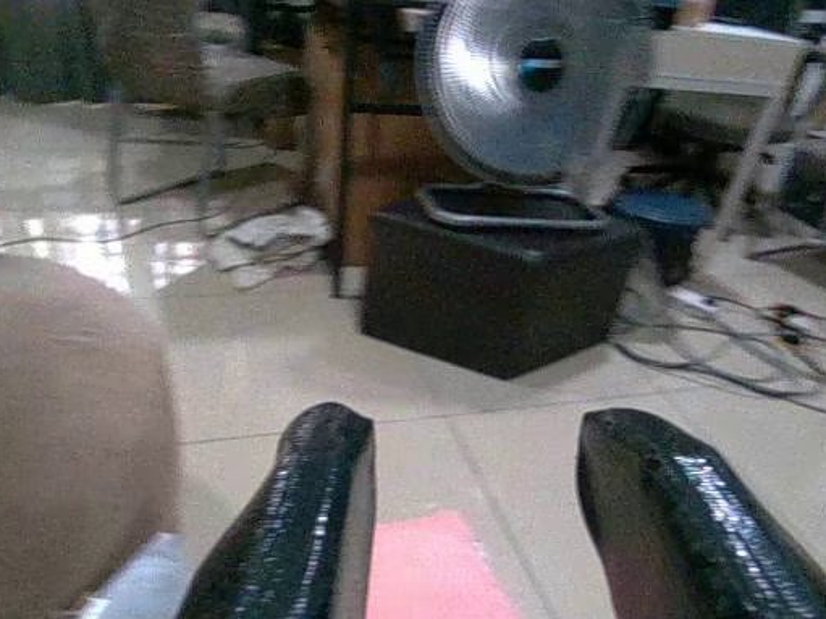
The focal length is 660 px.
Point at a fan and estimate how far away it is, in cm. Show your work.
Location: (526, 81)
Edges: (425, 114), (619, 114)
Size in the image = 619 − 425 = 194 px
Real size ≈ 36.6 cm
Depth = focal length × real size ÷ size in the image = 660 × 36.6 ÷ 194 = 124.5 cm
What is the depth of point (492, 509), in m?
1.087
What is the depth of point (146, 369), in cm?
75.2
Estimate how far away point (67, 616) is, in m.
0.532
